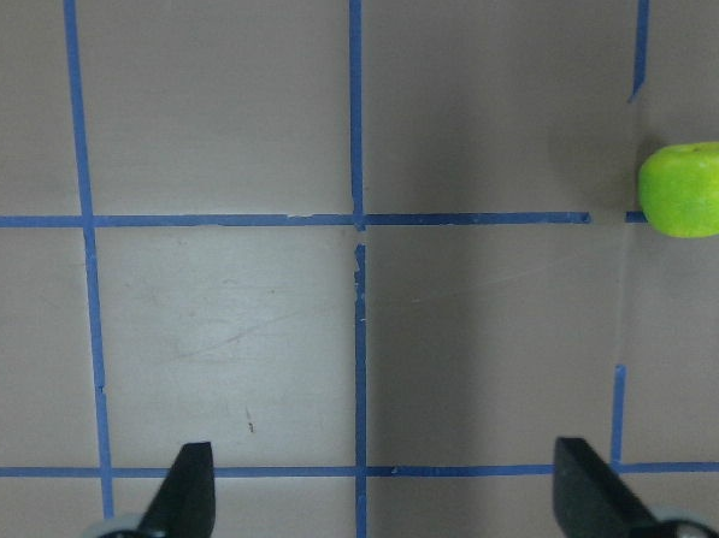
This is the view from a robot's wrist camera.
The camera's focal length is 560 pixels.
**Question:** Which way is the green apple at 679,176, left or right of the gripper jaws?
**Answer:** Right.

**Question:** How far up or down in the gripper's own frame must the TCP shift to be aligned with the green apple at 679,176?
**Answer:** Up by 8.4 centimetres.

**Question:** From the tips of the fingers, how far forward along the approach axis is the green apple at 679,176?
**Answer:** 28.3 centimetres.

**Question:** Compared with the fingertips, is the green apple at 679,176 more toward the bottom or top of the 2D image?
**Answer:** Top.

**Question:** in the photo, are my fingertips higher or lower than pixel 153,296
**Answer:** Lower.

